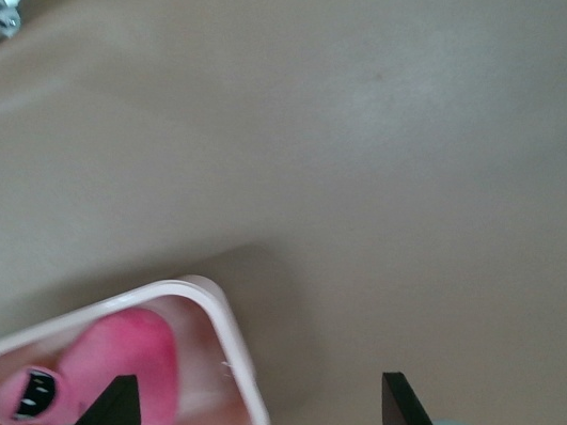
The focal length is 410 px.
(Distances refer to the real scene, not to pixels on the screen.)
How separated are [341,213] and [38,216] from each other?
416 mm

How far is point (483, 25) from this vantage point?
541mm

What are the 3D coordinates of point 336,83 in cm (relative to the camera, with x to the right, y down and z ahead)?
(7.0, -16.9, 55.0)

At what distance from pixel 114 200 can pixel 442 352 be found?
511 millimetres

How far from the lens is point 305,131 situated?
0.557m

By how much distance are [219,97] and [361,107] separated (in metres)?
0.189

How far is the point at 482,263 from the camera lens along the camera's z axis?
572 mm

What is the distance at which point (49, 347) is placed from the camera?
0.524 meters

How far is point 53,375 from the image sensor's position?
431 millimetres

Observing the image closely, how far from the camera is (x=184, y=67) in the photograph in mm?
551

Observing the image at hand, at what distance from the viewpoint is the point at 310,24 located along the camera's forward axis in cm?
54.3

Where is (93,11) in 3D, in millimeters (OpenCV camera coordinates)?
(-246, -260, 544)

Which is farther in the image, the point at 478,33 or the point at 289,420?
the point at 289,420

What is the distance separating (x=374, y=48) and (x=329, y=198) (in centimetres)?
20.3

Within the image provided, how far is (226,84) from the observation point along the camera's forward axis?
21.74 inches

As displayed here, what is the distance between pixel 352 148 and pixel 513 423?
47.3 centimetres

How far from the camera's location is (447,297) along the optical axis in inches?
22.71

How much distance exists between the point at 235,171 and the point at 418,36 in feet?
0.975

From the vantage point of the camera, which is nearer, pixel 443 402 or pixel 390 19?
pixel 390 19

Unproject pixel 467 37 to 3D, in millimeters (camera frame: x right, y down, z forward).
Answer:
(240, -228, 543)

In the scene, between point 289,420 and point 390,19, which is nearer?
point 390,19
